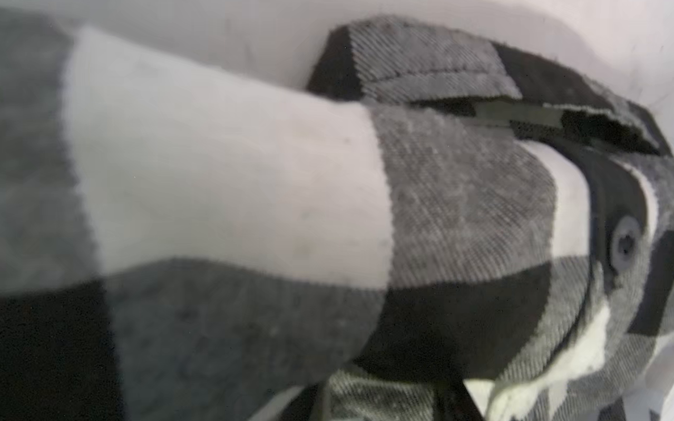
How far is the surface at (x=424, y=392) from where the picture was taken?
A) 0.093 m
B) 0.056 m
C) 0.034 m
A) 0.093 m
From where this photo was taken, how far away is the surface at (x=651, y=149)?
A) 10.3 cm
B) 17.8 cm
A) 10.3 cm
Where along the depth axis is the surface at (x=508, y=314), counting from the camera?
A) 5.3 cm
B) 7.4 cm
B) 7.4 cm
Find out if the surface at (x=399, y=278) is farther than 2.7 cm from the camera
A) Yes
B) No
A) Yes
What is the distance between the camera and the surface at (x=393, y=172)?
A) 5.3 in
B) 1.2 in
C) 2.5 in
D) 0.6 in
C) 2.5 in
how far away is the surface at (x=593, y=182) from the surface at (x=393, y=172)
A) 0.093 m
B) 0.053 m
B) 0.053 m
